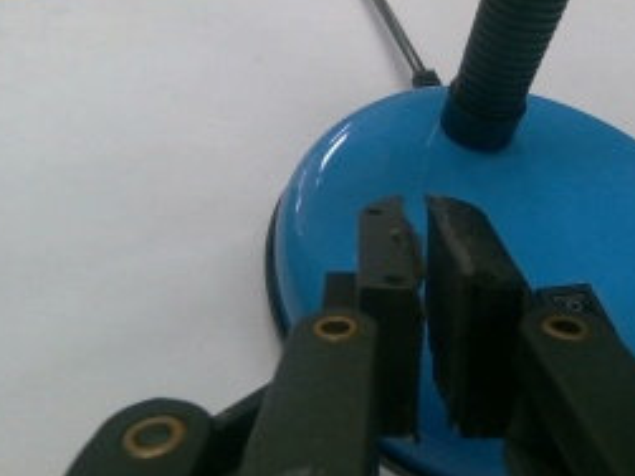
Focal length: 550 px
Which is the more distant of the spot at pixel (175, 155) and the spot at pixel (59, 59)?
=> The spot at pixel (59, 59), by depth.
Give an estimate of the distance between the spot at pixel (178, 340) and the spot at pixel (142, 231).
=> My estimate is 1.6 inches.
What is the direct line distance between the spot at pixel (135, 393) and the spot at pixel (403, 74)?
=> Best guess: 6.7 inches.
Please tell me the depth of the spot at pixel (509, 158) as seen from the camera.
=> It's roughly 6.7 inches from the lens.
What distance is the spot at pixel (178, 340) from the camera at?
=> That's 5.9 inches.
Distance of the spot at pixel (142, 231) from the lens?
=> Maybe 6.8 inches.
